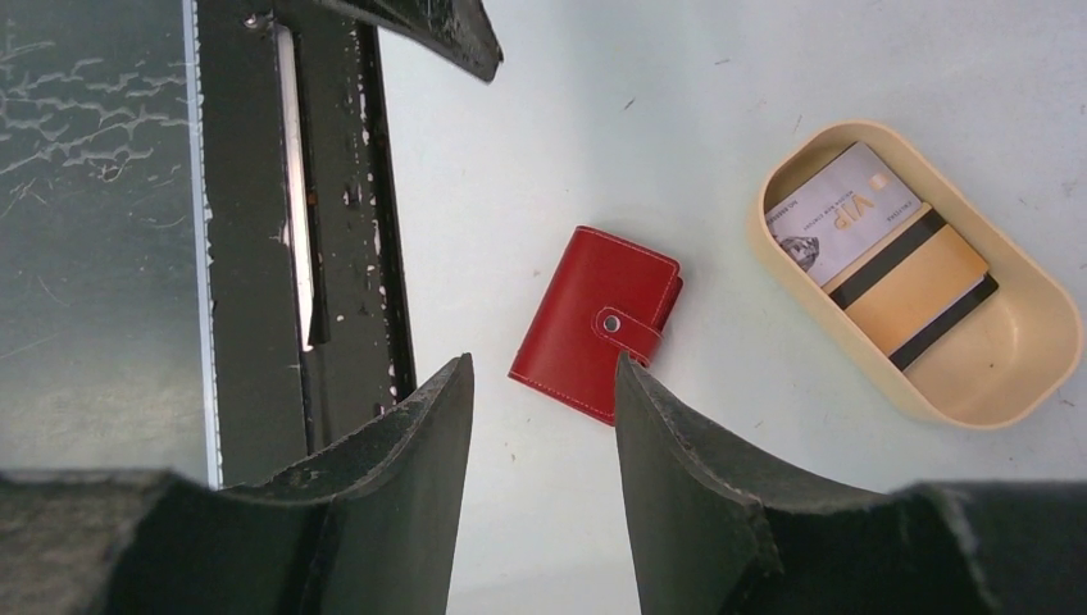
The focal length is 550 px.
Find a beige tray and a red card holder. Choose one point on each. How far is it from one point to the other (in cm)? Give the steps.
Beige tray: at (983, 377), depth ≈ 33.1 cm
Red card holder: at (613, 291), depth ≈ 33.1 cm
Offset across the image ≈ 23.1 cm
Depth offset = 33.1 - 33.1 = 0.0 cm
Total distance = √(offset across the image² + depth offset²) = √(23.1² + 0.0²) = 23.1 cm
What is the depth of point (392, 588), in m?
0.07
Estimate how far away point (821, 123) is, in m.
0.37
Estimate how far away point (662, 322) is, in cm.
33.8
